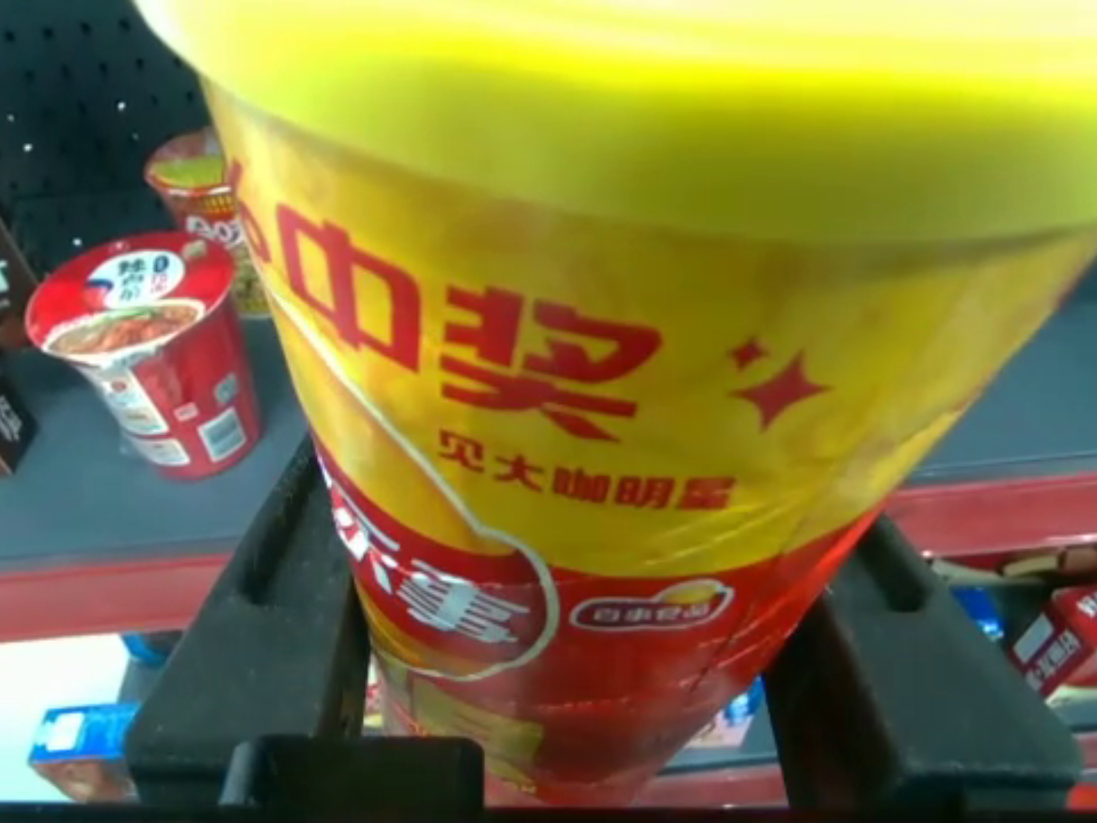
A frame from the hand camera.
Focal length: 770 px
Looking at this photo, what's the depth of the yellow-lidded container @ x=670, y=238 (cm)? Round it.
Roughly 4 cm
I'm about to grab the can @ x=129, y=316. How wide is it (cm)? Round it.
Roughly 8 cm
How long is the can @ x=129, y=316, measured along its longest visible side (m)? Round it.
Roughly 0.12 m
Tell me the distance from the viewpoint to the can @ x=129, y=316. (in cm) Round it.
Roughly 35 cm
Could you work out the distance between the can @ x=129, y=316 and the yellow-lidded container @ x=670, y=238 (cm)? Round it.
Roughly 35 cm
